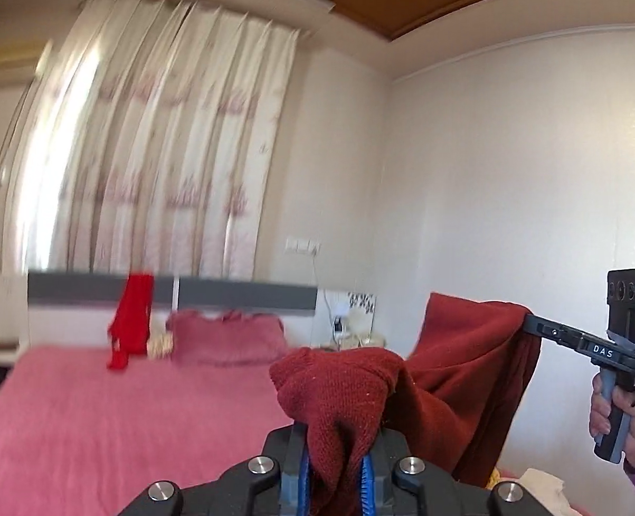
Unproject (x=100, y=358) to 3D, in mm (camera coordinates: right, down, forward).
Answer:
(-1078, 440, 1300)

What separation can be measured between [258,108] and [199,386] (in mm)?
1747

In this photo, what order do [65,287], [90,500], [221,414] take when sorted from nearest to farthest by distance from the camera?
[90,500] < [221,414] < [65,287]

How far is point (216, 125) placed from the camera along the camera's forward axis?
6.352 ft

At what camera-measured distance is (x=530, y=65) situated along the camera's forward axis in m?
1.474

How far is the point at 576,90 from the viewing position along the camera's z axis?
3.972ft

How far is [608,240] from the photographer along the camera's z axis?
106.1cm

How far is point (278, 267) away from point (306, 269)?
0.675 feet

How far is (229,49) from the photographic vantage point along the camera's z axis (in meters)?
1.910

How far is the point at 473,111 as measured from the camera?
1848mm

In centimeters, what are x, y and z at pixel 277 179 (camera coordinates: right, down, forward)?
(-26.7, -52.6, 213.1)

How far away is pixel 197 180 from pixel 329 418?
2032 mm

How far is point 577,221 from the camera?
1.215m

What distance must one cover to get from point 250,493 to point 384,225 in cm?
245.4

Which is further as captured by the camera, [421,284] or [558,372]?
[421,284]

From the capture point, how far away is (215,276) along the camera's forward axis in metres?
1.957

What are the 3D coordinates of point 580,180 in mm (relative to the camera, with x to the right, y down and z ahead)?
(1277, -448, 1209)

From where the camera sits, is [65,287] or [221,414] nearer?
[221,414]

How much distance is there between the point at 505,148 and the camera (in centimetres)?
161.7

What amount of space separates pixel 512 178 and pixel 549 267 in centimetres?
54.9

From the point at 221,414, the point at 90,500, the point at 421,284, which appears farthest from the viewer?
the point at 421,284

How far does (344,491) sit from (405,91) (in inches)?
114.16

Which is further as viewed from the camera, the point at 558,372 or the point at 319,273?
the point at 319,273
